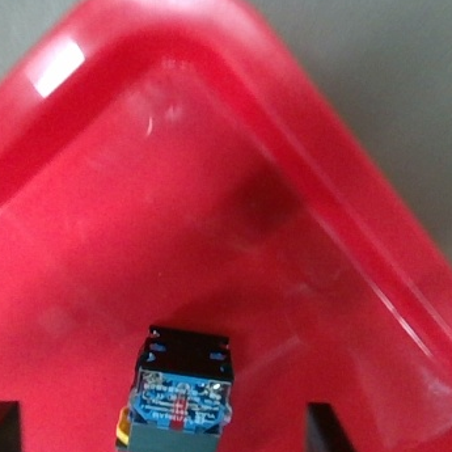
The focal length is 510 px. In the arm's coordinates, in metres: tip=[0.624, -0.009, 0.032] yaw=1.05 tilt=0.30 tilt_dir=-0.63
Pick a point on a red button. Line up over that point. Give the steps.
Red button: pixel (181, 409)
Going straight down, the gripper lands at: (167, 392)
Offset right in the picture: about 0.005 m
Offset up in the picture: about -0.006 m
Picture right, in the arm's axes = (cos(yaw), sin(yaw)) = (cos(1.05), sin(1.05)) = (0.498, 0.867)
Picture up, in the arm's axes = (-sin(yaw), cos(yaw)) = (-0.867, 0.498)
Move = offset right * picture right + offset up * picture up = 0.005 * (0.498, 0.867) + (-0.006) * (-0.867, 0.498) = (0.008, 0.001) m
New position = tip + move = (0.624, -0.009) + (0.008, 0.001) = (0.632, -0.008) m
Distance to move = sqrt(0.008^2 + 0.001^2) = 0.008 m
Lined up to begin with (within 0.02 m)? 0.008 < 0.02, so yes
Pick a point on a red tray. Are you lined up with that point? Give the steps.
Red tray: pixel (336, 206)
Going straight down, the gripper lands at: (167, 392)
Offset right in the picture: about 0.055 m
Offset up in the picture: about 0.063 m
Picture right, in the arm's axes = (cos(yaw), sin(yaw)) = (cos(1.05), sin(1.05)) = (0.498, 0.867)
Picture up, in the arm's axes = (-sin(yaw), cos(yaw)) = (-0.867, 0.498)
Move = offset right * picture right + offset up * picture up = 0.055 * (0.498, 0.867) + 0.063 * (-0.867, 0.498) = (-0.027, 0.079) m
New position = tip + move = (0.624, -0.009) + (-0.027, 0.079) = (0.597, 0.070) m
Distance to move = sqrt((-0.027)^2 + 0.079^2) = 0.083 m
Lined up (within 0.02 m)? 0.083 >= 0.02, so no
